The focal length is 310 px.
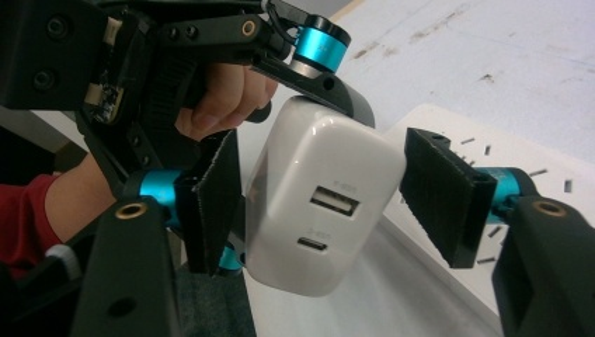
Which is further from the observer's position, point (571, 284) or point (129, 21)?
point (129, 21)

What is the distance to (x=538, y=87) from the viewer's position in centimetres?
22.3

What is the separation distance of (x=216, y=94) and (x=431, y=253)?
5.46 inches

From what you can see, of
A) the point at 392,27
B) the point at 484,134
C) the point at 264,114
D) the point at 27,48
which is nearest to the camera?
the point at 27,48

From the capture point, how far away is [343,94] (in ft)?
0.290

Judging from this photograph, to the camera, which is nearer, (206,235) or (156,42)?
(206,235)

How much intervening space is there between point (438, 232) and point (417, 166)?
22 millimetres

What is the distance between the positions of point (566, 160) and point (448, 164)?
120 millimetres

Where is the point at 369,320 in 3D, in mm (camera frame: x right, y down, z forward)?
(43, 90, 179)

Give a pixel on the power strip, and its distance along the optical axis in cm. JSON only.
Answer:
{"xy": [493, 149], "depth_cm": 17.6}

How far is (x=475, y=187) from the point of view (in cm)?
7.0

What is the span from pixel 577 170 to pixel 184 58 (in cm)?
19.0

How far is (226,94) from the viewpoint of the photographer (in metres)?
0.162

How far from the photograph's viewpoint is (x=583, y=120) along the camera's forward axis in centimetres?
19.2

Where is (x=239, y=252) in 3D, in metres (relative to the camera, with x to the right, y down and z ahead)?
(-0.021, 0.030, 0.109)

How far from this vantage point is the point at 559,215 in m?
0.064

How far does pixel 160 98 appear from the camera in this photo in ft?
0.445

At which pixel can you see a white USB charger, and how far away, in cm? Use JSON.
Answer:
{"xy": [319, 204], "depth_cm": 8.2}

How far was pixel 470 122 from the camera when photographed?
196 mm
